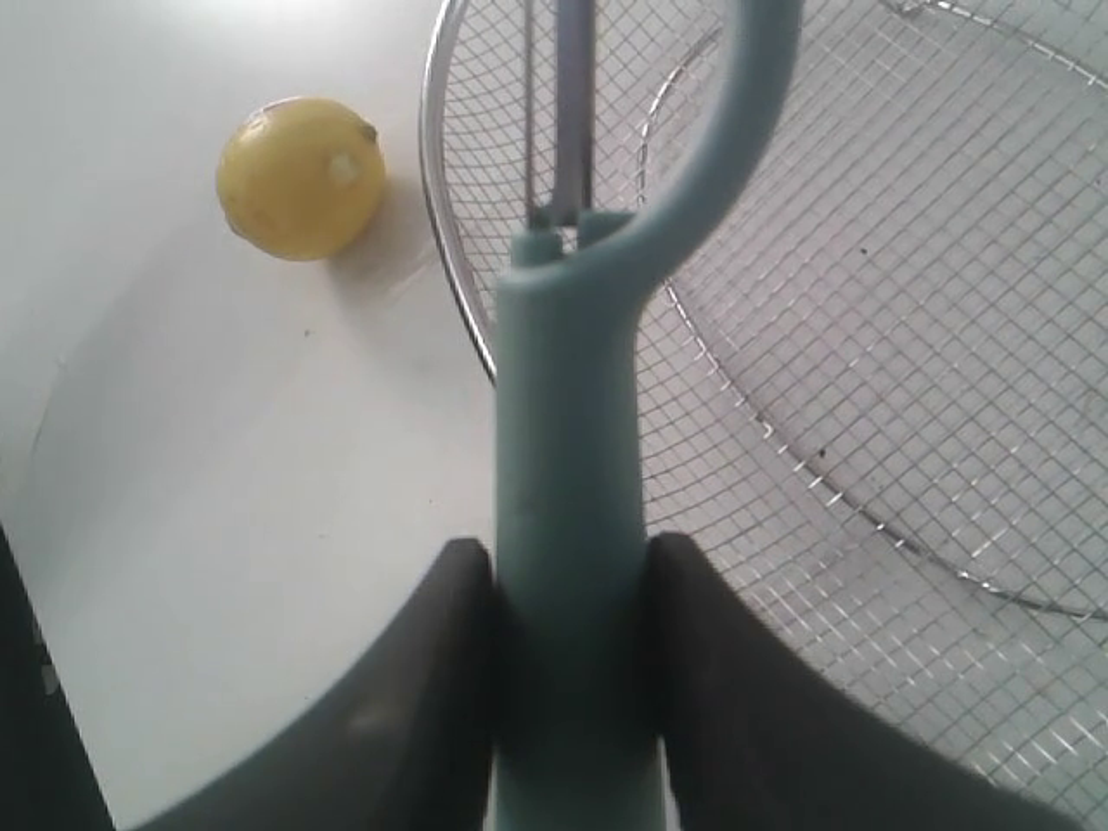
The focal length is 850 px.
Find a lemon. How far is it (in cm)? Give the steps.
Pixel: (298, 179)
Endpoints: (255, 247), (348, 107)
Size in the image = √((348 − 255)² + (247 − 107)²) = 168 px
True size ≈ 6.3 cm
Depth = focal length × true size ÷ size in the image = 850 × 6.3 ÷ 168 = 31.9 cm
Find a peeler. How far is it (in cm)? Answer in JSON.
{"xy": [572, 450], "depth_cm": 11.0}
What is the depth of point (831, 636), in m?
0.24
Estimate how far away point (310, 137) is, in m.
0.31
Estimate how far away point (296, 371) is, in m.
0.35
